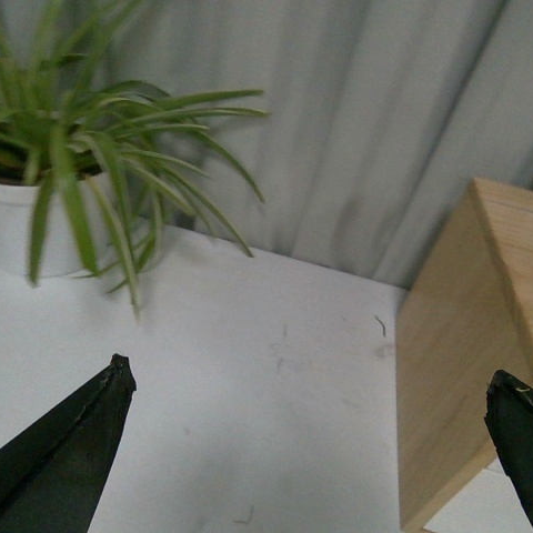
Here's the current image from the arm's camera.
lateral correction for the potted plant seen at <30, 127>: left by 0.238 meters
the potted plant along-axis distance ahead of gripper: 0.372 meters
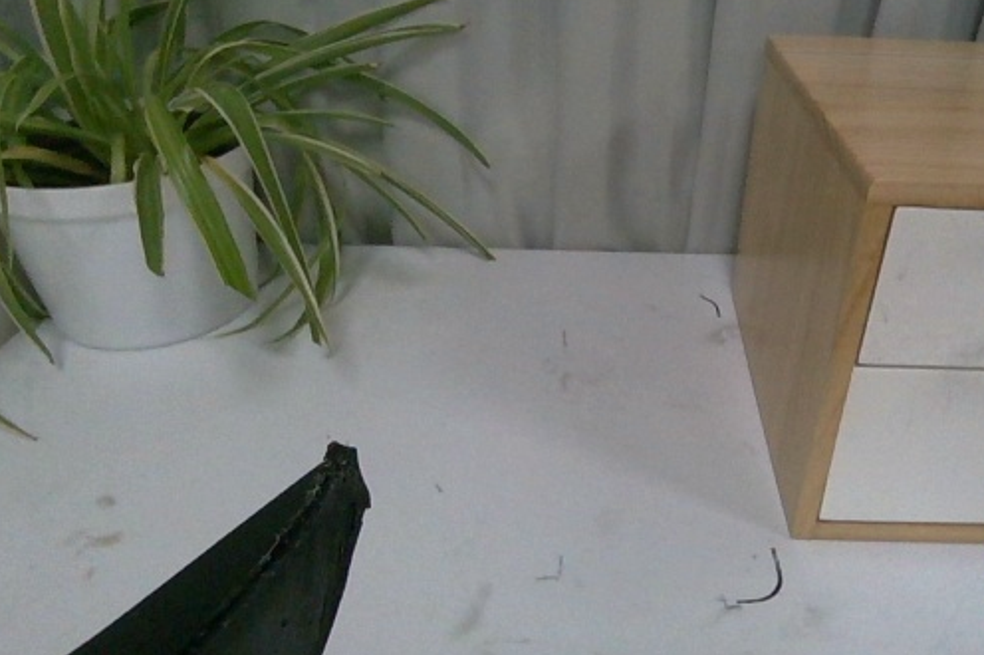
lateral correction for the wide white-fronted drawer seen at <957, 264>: right by 0.144 meters
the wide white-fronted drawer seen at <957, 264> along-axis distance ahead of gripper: 0.219 meters
